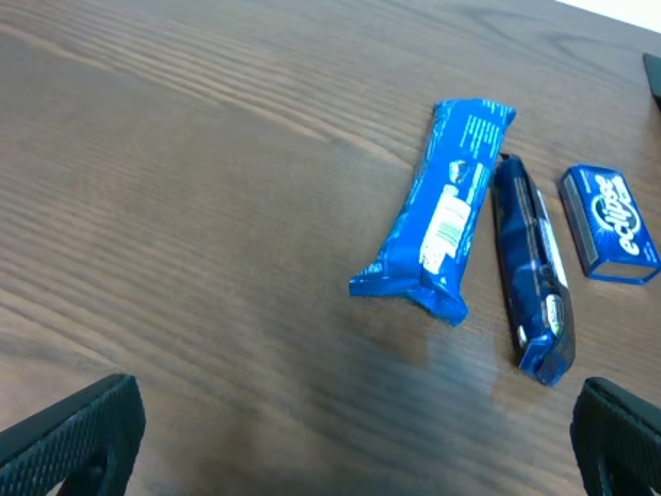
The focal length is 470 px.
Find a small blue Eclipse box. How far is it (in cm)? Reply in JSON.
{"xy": [619, 257], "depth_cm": 26.5}
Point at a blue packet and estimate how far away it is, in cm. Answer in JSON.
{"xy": [416, 269], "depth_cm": 21.7}
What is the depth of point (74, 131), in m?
0.284
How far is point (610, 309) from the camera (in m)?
0.268
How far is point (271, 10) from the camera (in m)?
0.408
